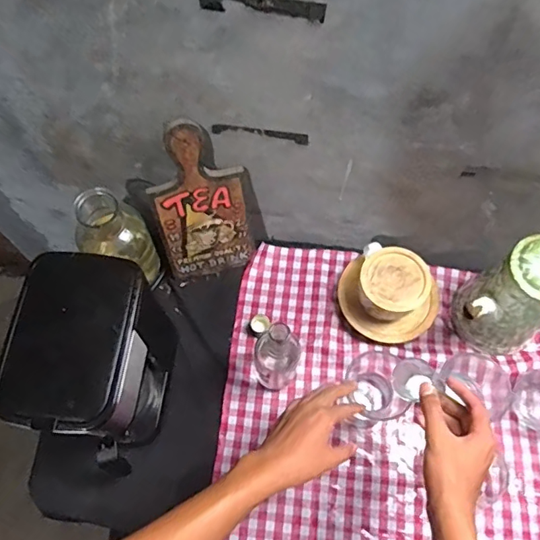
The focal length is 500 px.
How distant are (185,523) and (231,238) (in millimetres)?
463

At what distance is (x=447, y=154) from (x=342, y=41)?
21.6 cm

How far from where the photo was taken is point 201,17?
51.4cm

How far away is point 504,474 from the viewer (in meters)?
0.716

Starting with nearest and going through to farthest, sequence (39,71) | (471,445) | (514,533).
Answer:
1. (471,445)
2. (39,71)
3. (514,533)

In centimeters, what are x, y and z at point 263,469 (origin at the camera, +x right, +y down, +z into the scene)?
(-0.7, 20.2, 49.6)

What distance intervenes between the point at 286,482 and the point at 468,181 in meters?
0.458

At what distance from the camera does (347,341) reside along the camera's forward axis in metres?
0.793

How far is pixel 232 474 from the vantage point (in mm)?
489

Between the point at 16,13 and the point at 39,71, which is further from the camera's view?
the point at 39,71

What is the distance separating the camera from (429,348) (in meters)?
0.794

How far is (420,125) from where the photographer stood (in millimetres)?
595

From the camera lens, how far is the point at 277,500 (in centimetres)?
70.2

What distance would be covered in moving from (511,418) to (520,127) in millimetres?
430

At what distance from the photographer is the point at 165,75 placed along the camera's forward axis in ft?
1.924

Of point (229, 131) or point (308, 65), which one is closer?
point (308, 65)

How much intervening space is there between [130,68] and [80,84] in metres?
0.077

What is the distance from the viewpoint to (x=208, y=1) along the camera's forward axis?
0.492m

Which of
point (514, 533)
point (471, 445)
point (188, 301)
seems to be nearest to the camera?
point (471, 445)

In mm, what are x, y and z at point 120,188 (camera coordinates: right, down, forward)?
(-246, -133, 812)

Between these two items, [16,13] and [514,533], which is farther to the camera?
[514,533]

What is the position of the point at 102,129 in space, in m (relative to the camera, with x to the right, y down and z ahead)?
(-0.232, -0.193, 0.685)

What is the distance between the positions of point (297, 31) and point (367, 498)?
0.612 m
